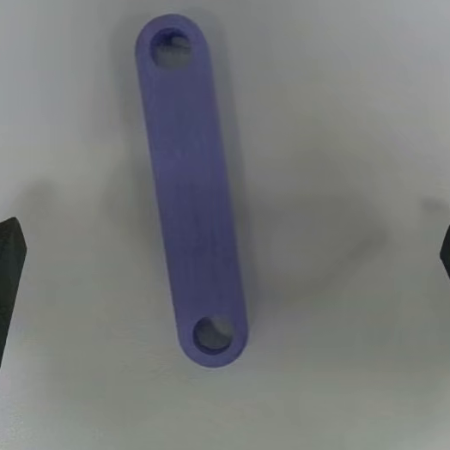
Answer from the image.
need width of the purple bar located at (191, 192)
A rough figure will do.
about 19mm

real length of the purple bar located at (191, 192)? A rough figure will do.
about 88mm

